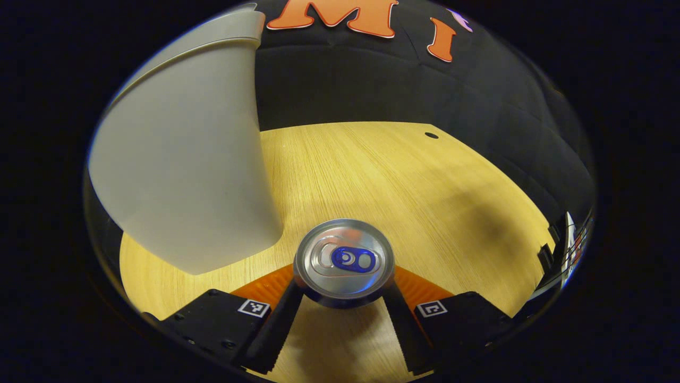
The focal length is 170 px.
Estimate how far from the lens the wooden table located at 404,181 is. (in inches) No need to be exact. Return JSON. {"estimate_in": 13}
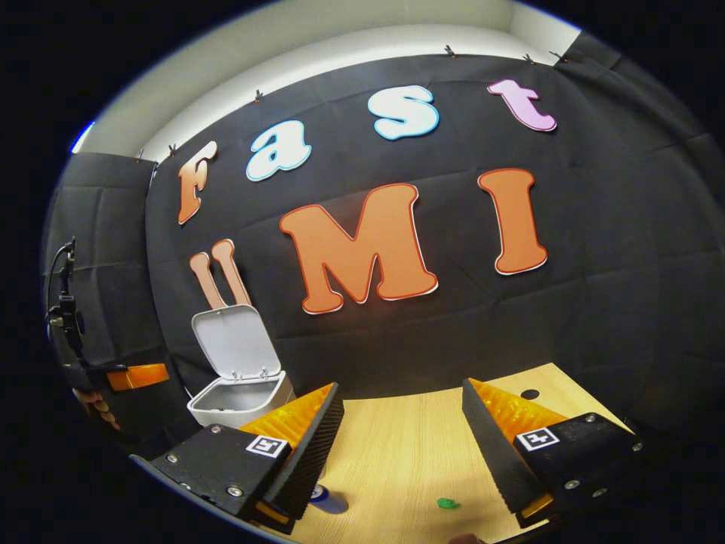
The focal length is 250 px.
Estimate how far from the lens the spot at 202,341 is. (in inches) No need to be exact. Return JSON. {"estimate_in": 24}
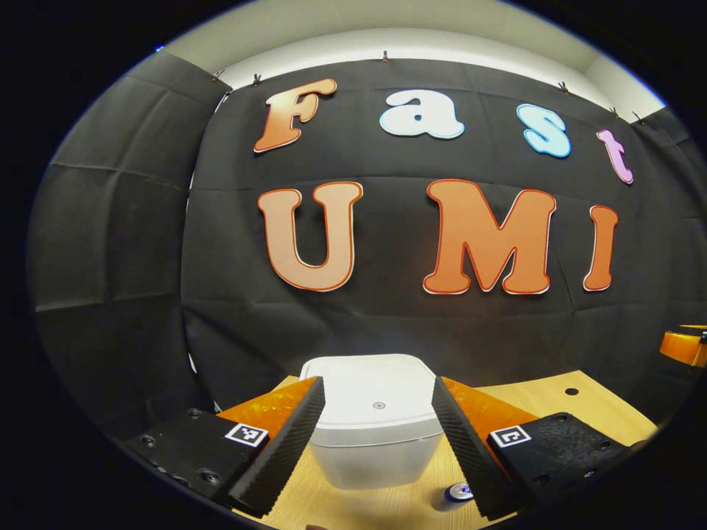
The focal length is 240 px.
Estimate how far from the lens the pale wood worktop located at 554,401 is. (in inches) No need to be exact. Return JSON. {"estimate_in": 16}
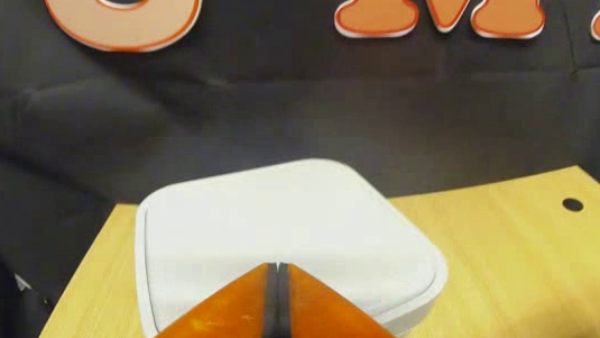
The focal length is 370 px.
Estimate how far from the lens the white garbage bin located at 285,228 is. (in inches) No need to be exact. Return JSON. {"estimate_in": 12}
